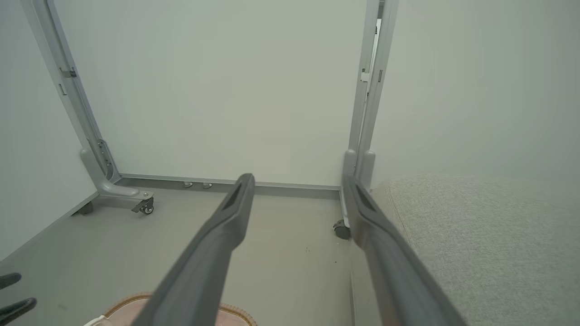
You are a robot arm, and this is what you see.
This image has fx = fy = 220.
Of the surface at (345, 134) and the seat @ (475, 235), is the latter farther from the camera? Nope.
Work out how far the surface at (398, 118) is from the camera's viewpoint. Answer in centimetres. Around 71 cm.
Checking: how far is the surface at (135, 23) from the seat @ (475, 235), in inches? Around 37 in.
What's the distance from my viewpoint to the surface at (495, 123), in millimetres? Around 677 mm.
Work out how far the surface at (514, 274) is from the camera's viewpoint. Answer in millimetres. Around 224 mm.
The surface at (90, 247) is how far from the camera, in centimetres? Around 69 cm.
